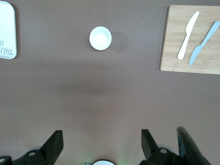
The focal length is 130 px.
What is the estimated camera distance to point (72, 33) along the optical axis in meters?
0.530

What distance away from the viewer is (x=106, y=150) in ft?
2.151

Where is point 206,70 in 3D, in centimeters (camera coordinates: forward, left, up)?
(52.2, -38.1, 5.1)

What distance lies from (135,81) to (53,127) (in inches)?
17.77

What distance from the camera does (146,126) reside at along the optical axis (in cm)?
60.7

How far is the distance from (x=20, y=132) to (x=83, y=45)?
0.547 meters

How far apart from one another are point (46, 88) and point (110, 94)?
0.292 m

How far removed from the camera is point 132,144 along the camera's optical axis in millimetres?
636

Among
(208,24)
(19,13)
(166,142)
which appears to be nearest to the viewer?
(208,24)

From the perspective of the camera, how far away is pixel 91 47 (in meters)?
0.538

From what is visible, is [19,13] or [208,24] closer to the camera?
[208,24]

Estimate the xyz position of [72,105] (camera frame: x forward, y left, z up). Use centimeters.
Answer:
(60.9, 17.5, -10.4)

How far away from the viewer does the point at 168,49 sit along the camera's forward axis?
51.2cm

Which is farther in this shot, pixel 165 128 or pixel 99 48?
pixel 165 128

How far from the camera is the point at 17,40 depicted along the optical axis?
1.817 ft

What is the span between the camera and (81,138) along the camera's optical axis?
64.9 centimetres

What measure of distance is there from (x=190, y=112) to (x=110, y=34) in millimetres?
473
